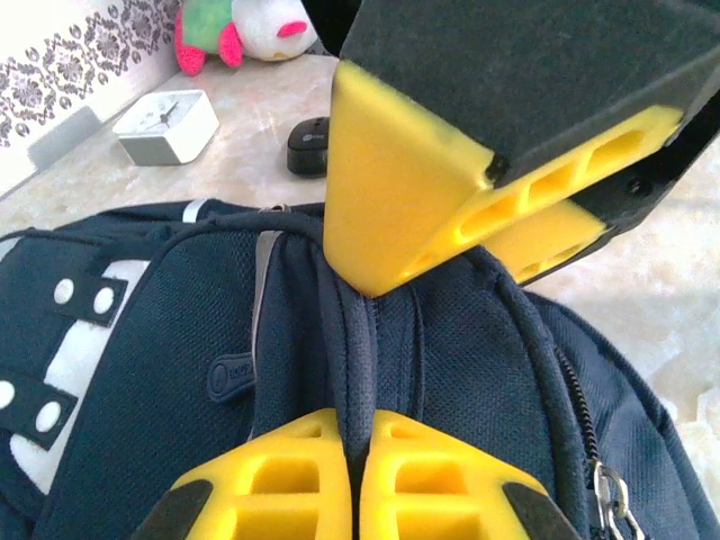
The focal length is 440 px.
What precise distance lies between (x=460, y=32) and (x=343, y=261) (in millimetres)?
46

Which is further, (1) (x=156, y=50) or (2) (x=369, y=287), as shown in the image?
(1) (x=156, y=50)

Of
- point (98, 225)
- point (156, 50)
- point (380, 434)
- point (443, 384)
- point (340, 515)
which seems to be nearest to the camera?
point (340, 515)

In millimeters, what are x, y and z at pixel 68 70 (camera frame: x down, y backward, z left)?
(-238, -513, 333)

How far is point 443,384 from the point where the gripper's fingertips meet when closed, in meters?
0.02

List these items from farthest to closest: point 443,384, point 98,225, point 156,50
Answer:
1. point 156,50
2. point 98,225
3. point 443,384

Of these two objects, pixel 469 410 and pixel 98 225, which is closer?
pixel 469 410

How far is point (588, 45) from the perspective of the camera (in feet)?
0.19

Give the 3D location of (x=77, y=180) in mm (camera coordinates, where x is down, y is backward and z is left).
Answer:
(-102, -479, 301)

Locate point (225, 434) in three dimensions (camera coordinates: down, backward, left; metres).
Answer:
(0.052, -0.143, 0.041)

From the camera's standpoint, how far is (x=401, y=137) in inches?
2.66

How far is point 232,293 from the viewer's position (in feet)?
0.52

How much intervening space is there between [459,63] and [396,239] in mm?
29

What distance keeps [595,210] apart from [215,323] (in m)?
0.12

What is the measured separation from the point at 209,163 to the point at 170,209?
203mm

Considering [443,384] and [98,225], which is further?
[98,225]

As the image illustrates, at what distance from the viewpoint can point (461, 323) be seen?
0.356 feet

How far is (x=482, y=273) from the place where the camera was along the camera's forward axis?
11.3 cm

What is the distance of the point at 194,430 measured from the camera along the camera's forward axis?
5.76 inches

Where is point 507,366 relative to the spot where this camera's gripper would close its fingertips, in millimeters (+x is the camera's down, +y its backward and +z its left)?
(-13, -8, -35)

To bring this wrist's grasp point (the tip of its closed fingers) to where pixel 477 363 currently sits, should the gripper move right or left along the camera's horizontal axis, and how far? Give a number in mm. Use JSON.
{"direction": "right", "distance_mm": 28}

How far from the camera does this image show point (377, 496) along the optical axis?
2.37 inches

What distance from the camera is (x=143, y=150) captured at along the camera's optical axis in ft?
1.52

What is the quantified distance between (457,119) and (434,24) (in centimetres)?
1.5

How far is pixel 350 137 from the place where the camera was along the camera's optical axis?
0.07 meters

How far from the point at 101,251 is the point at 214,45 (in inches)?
17.49

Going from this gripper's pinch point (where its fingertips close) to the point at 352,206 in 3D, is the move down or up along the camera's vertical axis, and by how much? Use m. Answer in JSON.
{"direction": "up", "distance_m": 0.047}
